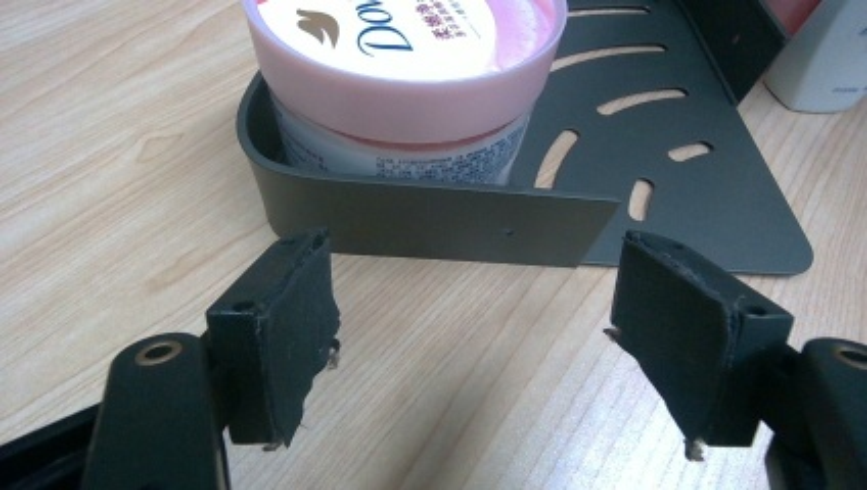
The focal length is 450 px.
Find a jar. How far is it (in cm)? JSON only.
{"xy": [409, 62], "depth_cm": 11.3}
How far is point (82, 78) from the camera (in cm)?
20.4
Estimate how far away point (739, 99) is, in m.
0.23
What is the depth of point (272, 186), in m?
0.14
